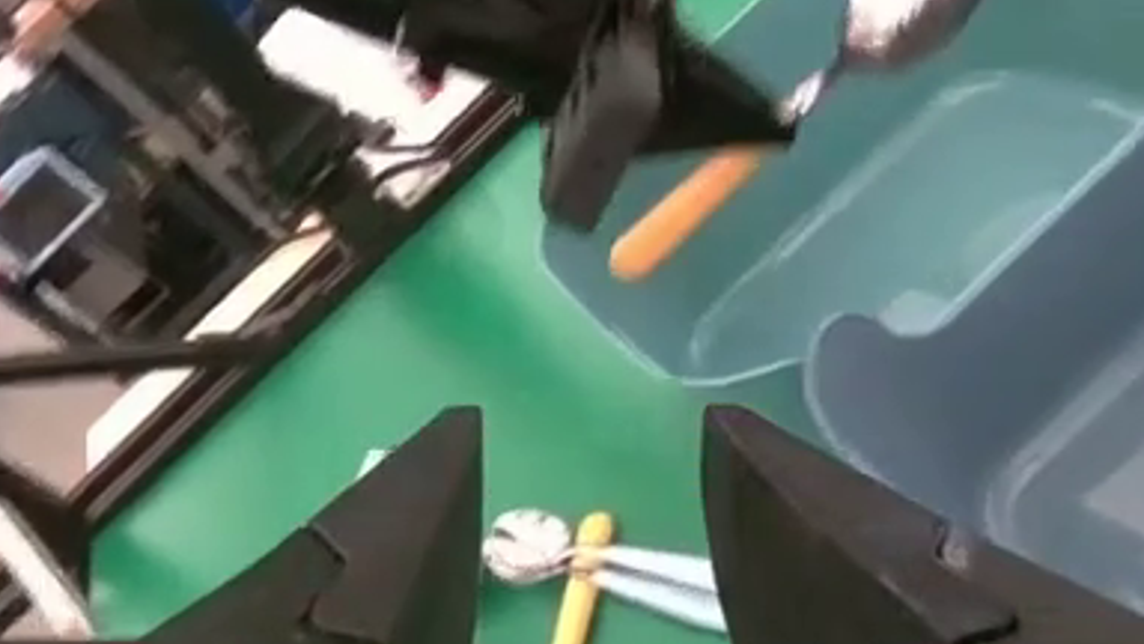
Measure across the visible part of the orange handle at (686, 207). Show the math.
Actual size: about 8.0 cm
Endpoints: (615, 272), (753, 149)
Size in pixels = sqrt((753 - 615)^2 + (272 - 149)^2) = 185 px
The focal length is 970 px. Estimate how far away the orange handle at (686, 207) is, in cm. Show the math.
Depth = focal length * actual size / size in pixels = 970 * 8.0 / 185 = 41.9 cm
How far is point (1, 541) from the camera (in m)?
0.741
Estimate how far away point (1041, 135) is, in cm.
46.6
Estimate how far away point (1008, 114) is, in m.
0.488
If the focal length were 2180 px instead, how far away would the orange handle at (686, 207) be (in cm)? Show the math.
Depth = focal length * actual size / size in pixels = 2180 * 8.0 / 185 = 94.3 cm
